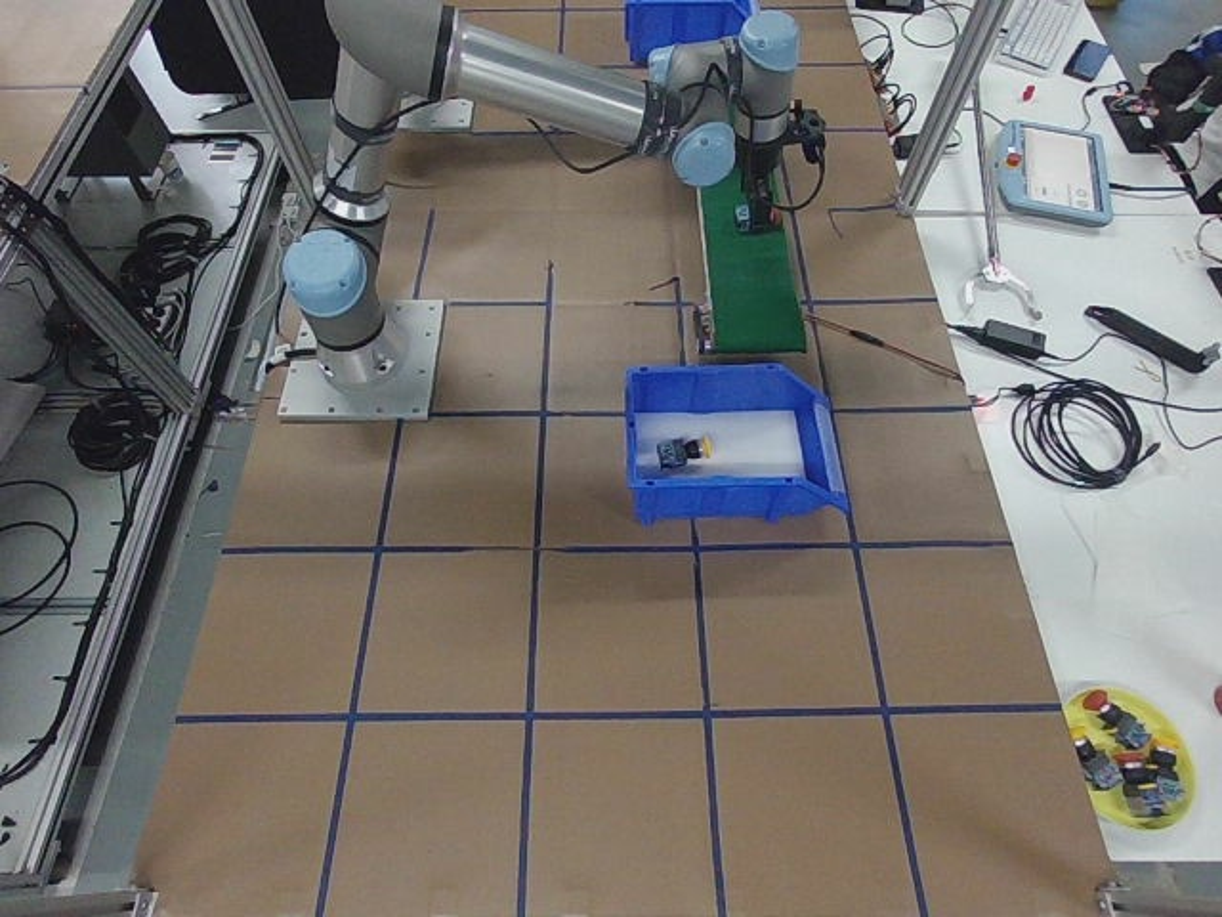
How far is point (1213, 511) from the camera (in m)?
1.159
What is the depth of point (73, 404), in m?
1.958
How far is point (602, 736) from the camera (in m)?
0.932
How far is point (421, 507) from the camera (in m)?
1.097
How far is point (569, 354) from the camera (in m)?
1.241
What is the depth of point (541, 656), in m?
0.984
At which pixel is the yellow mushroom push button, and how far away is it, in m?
(673, 453), 1.079 m
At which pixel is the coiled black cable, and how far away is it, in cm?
(1081, 432), 123.7 cm
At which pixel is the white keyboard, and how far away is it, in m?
(1041, 39), 1.771 m
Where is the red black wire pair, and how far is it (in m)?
(862, 337), 1.251 m
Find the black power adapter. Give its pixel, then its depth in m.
(999, 335), 1.331 m
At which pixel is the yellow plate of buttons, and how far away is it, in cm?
(1135, 759), 94.8 cm
